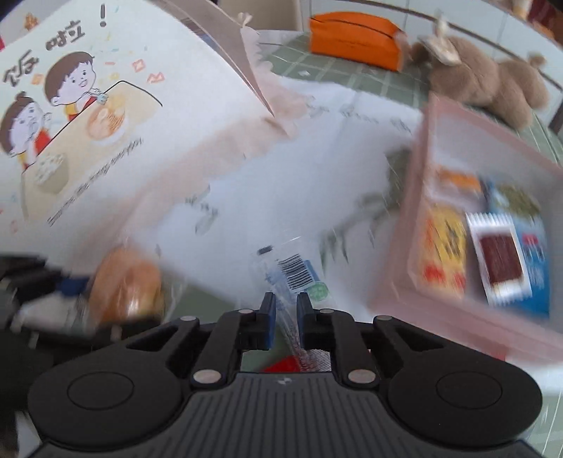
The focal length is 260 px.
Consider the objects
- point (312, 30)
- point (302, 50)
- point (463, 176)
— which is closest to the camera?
point (463, 176)

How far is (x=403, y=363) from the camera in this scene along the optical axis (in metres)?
0.06

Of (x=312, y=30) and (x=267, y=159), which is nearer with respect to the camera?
(x=267, y=159)

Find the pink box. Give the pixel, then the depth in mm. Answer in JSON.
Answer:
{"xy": [440, 229], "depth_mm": 172}

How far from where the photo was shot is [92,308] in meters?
0.14

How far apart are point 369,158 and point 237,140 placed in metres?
0.13

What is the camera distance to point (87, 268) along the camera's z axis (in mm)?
187

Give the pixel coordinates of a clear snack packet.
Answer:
[294,275]

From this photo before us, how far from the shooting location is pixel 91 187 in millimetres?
180

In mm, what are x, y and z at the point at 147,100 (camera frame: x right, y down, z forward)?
(-122, -121, 187)

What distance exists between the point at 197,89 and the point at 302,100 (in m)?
0.11

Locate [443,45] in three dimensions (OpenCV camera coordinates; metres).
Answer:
(0.207, -0.251, 0.226)

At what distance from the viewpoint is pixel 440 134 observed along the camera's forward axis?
22.0 cm

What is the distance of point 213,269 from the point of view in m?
0.19

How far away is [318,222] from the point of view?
0.678ft

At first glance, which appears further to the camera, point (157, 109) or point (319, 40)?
point (319, 40)

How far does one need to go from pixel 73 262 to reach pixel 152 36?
0.728ft

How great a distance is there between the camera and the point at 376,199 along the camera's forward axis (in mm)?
213

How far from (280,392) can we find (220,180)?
0.21 m
